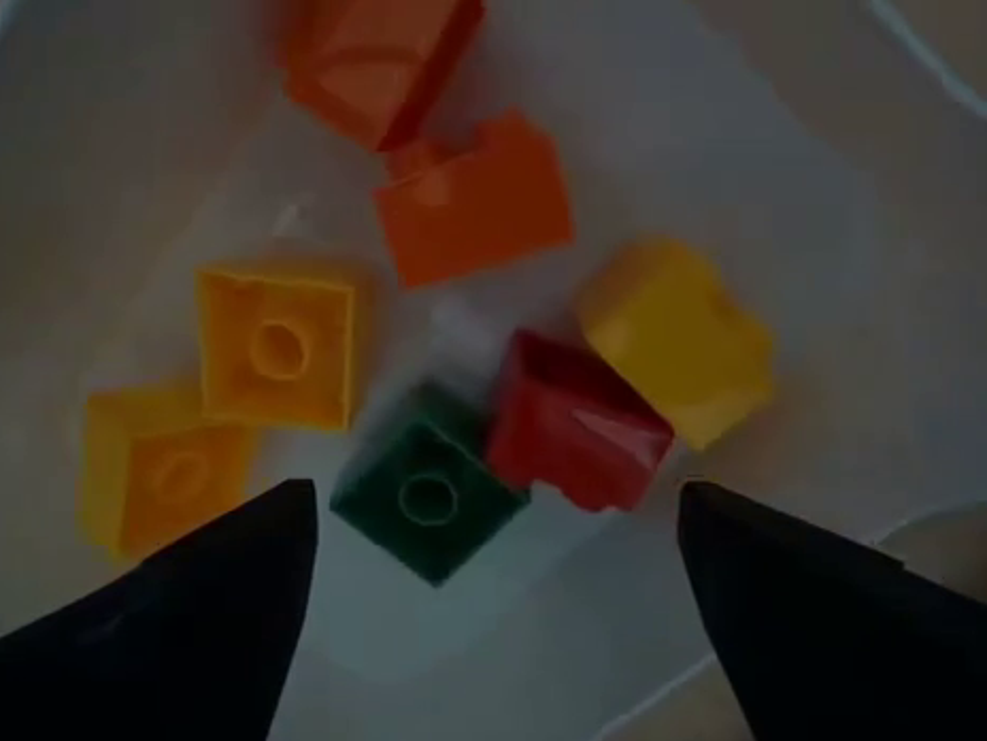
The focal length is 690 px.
Q: Distance and direction, both horizontal and vertical, from the gripper's aim to the orange block at (471,205)? Tell me briefly.
A: 0.5cm to the left and 4.3cm up, roughly.
Q: How far is it, along the gripper's heading, from the fingertips to the orange block at (471,205)? Tell me briefly.
A: Something like 3.2cm.
Q: How far must the end effector travel sideways and vertically to aim directly at the white plastic bin at (902,226)? Tell me briefly.
A: Just 8.6cm to the right and 3.7cm up.
Q: How far ahead along the tool axis is the red block at (581,437) from the TCP? Tell me briefly.
A: Looks like 2.7cm.
Q: The red block at (581,437), left or right of the fingertips, and how much? Tell me briefly.
A: Estimate: 1.7cm to the right.
Q: How far forward, along the gripper's axis, is the white plastic bin at (902,226) from the tips of the jaws? Tell me briefly.
A: About 5.1cm, forward only.
